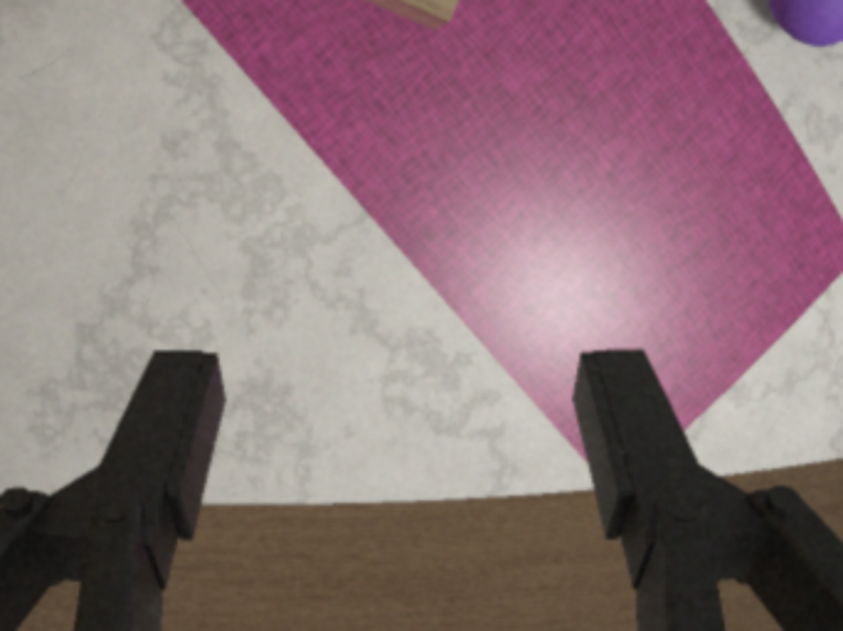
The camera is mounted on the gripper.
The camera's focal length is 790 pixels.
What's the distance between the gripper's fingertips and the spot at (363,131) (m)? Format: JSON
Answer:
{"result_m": 0.257}
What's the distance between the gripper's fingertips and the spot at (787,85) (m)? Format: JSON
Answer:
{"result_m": 0.369}
